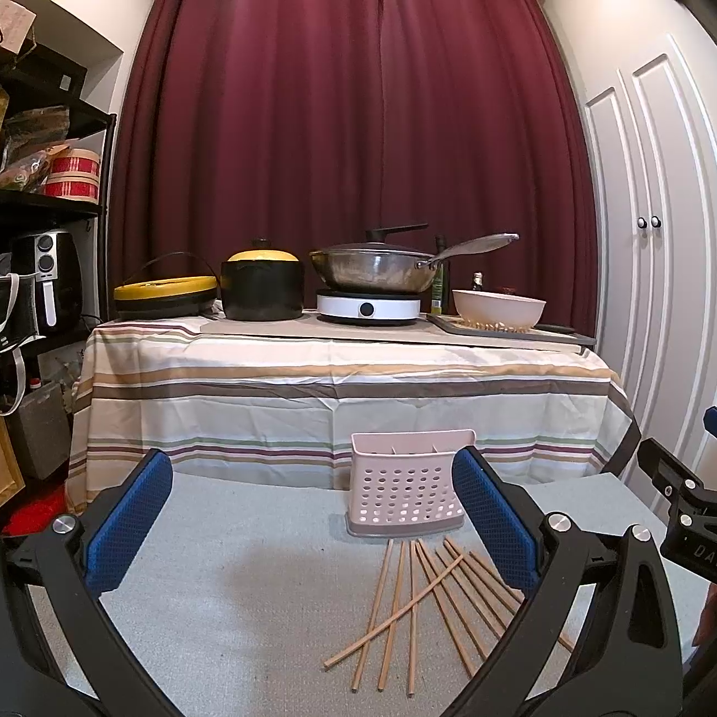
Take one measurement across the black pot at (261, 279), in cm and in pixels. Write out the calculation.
True span ≈ 20.6 cm
Edges: (220, 279), (303, 279)
Span in pixels = 303 − 220 = 83 px
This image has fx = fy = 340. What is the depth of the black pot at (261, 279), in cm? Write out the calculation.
Distance from the camera = focal length × true span / span in pixels = 340 × 20.6 / 83 = 84.4 cm
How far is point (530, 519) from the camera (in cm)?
6.9
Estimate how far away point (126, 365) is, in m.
0.72
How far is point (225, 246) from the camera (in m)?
1.11
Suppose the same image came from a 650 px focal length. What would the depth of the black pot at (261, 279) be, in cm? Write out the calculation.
Distance from the camera = focal length × true span / span in pixels = 650 × 20.6 / 83 = 161.3 cm
